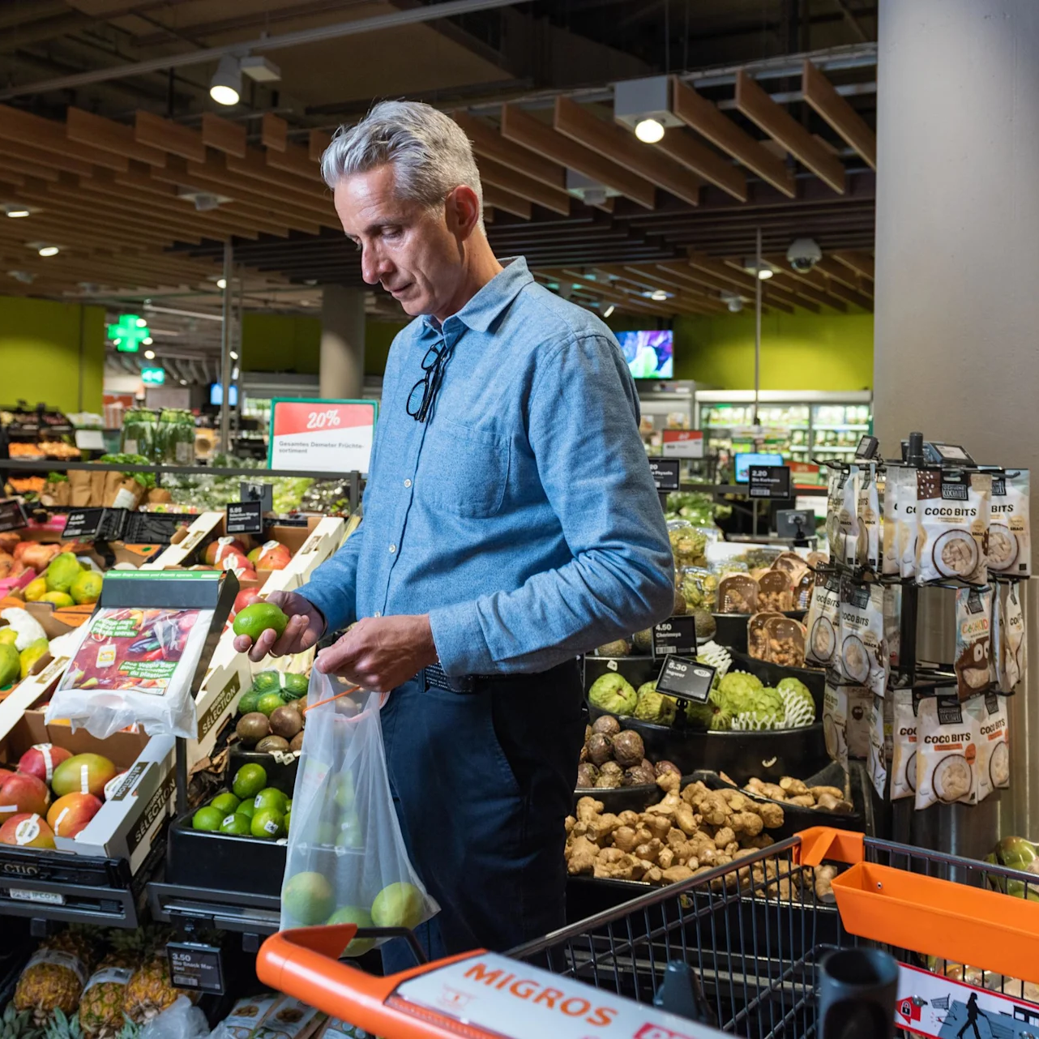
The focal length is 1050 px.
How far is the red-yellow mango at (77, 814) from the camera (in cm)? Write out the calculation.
Endpoints: (55, 835), (95, 795)
True size ≈ 11.7 cm
Size in the image = √((95 - 55)² + (835 - 795)²) = 57 px
Depth = focal length × true size / size in the image = 1050 × 11.7 / 57 = 215.5 cm
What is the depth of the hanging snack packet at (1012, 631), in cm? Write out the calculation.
Endpoints: (1006, 580), (1011, 693)
True size ≈ 25.0 cm
Size in the image = √((1011 - 1006)² + (693 - 580)²) = 113 px
Depth = focal length × true size / size in the image = 1050 × 25.0 / 113 = 232.3 cm
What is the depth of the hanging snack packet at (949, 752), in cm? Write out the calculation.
Endpoints: (946, 695), (945, 802)
True size ≈ 23.3 cm
Size in the image = √((946 - 945)² + (802 - 695)²) = 107 px
Depth = focal length × true size / size in the image = 1050 × 23.3 / 107 = 228.6 cm
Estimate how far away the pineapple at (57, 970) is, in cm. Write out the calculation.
Endpoints: (74, 929), (39, 1023)
True size ≈ 23.2 cm
Size in the image = √((74 - 39)² + (1023 - 929)²) = 100 px
Depth = focal length × true size / size in the image = 1050 × 23.2 / 100 = 243.6 cm
